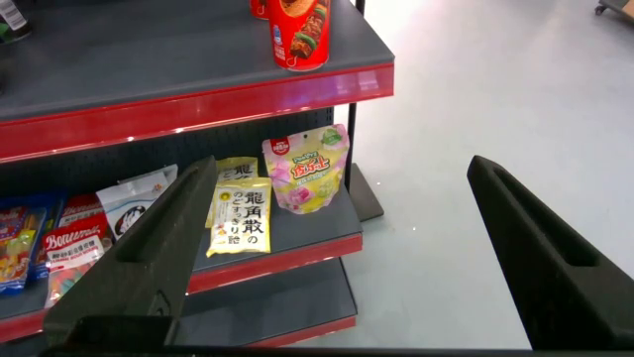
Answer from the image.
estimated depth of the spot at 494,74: 208.7 centimetres
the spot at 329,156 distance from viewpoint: 68.8 centimetres
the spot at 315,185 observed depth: 73.3 centimetres
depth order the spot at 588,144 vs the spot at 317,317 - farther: The spot at 588,144
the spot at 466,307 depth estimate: 120.9 centimetres
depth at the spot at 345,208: 80.4 centimetres
